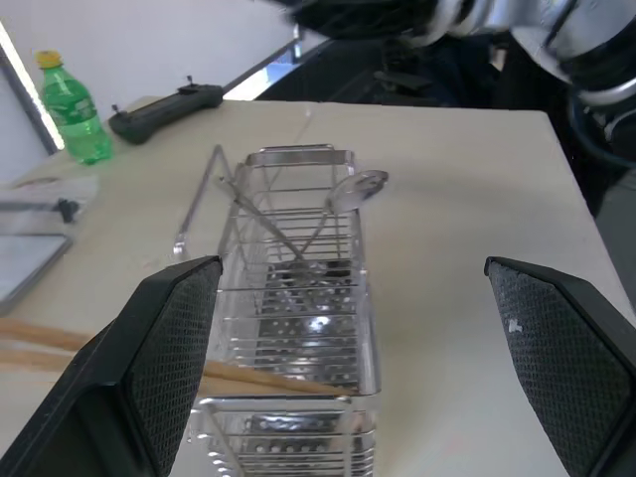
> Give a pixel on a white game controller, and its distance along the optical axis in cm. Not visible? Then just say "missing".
missing
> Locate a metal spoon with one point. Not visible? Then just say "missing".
358,185
